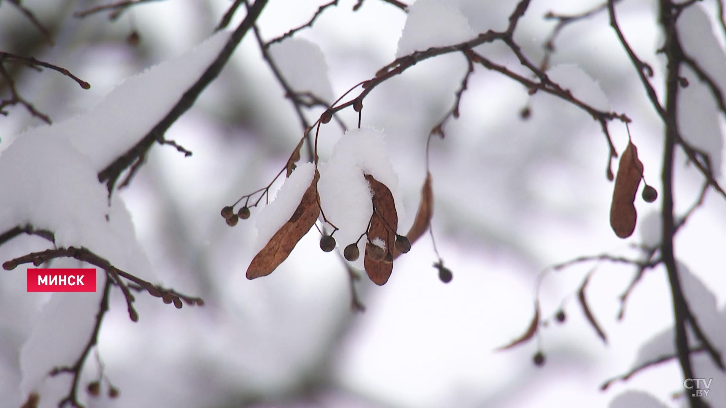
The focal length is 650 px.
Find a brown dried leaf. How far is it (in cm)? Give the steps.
Location: (380, 229)
Endpoints: (379, 285), (382, 183)
Size in pixels = √((382 − 379)² + (285 − 183)²) = 102 px
True size ≈ 5.3 cm
Distance from the camera = focal length × true size ÷ size in pixels = 650 × 5.3 ÷ 102 = 33.8 cm
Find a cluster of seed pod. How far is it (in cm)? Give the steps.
Location: (370, 247)
Endpoints: (320, 247), (410, 250)
Size in pixels = √((410 − 320)² + (250 − 247)²) = 90 px
True size ≈ 4.7 cm
Distance from the camera = focal length × true size ÷ size in pixels = 650 × 4.7 ÷ 90 = 33.9 cm
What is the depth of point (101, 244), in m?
0.448
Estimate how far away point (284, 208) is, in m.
0.338
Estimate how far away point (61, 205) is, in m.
0.442
